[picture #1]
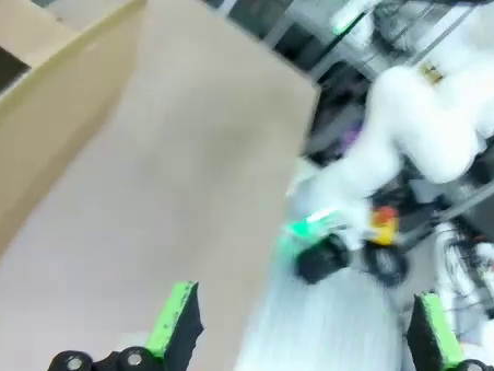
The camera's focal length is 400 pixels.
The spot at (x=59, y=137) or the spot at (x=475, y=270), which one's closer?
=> the spot at (x=59, y=137)
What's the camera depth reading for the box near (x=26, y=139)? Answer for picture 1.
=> about 0.35 meters
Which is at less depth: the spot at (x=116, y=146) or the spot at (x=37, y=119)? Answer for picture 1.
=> the spot at (x=37, y=119)
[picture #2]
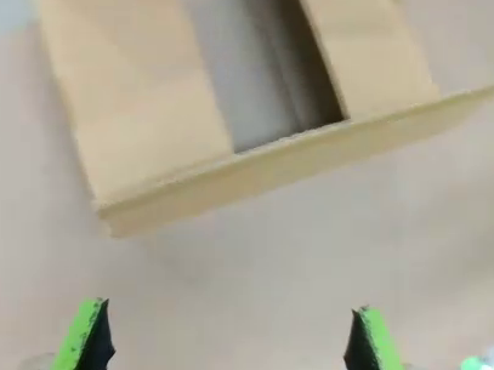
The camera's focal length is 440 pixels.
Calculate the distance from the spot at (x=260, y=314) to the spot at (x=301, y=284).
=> about 0.06 meters
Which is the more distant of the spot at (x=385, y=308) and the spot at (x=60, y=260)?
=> the spot at (x=385, y=308)
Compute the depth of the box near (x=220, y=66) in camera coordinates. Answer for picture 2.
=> about 0.49 meters
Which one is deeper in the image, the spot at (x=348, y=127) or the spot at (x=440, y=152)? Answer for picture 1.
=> the spot at (x=348, y=127)
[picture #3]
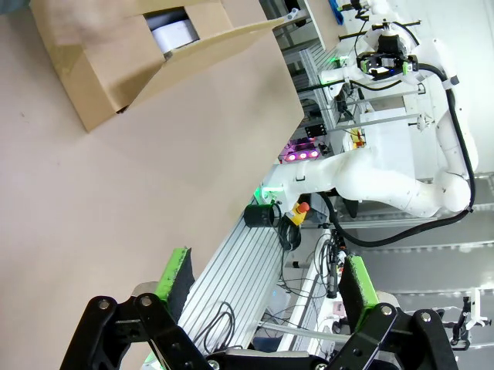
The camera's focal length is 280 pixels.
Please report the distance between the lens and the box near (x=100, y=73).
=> about 0.29 meters
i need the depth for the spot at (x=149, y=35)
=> about 0.35 meters
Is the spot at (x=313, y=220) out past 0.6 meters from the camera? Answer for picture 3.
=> yes
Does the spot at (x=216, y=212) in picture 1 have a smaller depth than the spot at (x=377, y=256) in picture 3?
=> yes
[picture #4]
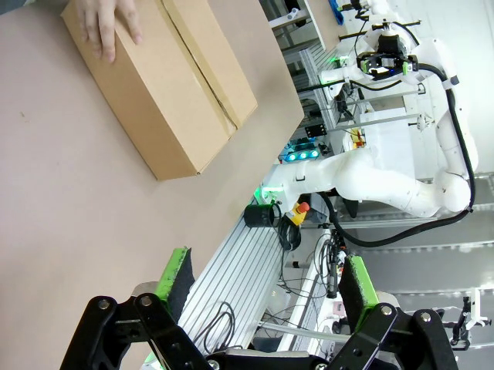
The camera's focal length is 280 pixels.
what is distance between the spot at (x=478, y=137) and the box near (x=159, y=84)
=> about 3.76 meters
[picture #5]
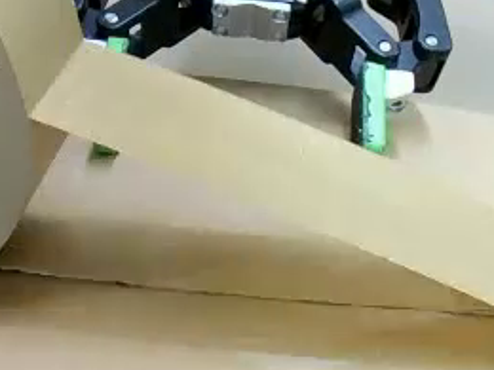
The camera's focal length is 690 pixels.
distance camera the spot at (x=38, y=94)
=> about 0.16 meters
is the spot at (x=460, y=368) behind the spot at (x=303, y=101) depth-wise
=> no
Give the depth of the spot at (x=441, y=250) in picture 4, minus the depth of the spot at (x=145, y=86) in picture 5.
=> 2.29 meters
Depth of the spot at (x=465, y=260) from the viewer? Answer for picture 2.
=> about 0.56 meters
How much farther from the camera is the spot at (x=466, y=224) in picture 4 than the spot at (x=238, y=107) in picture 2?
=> 2.02 meters
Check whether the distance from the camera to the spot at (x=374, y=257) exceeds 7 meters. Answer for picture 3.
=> no
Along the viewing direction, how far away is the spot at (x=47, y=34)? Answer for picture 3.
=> about 0.30 meters
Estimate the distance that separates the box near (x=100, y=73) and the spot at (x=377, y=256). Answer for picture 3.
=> about 3.19 meters
